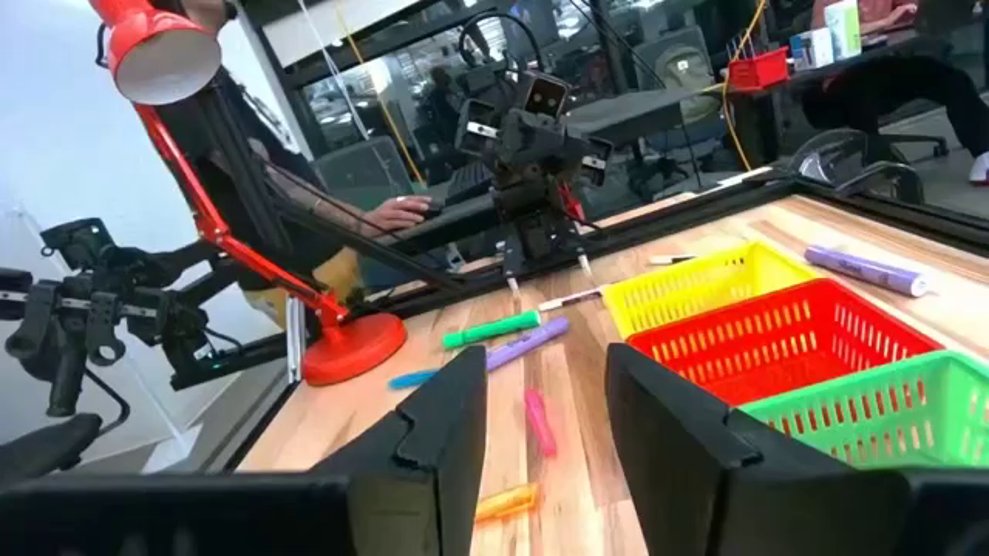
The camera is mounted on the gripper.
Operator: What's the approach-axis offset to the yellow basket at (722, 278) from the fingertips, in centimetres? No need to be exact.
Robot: Looks like 34 centimetres.
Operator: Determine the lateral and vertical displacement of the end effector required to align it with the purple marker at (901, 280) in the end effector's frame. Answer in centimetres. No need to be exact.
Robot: Move 31 centimetres right and 9 centimetres down.
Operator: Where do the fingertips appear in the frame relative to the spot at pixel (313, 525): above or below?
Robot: The fingertips appear above the spot at pixel (313, 525) in the frame.
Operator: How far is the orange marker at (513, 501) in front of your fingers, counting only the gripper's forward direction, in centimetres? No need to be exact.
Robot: Looks like 17 centimetres.
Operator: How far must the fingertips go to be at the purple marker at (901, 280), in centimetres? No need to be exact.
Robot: Estimated at 43 centimetres.
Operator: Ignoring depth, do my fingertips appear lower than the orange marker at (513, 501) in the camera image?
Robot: No.
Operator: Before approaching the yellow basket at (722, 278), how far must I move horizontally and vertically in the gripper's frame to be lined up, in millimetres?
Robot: It's 195 millimetres right and 110 millimetres down.
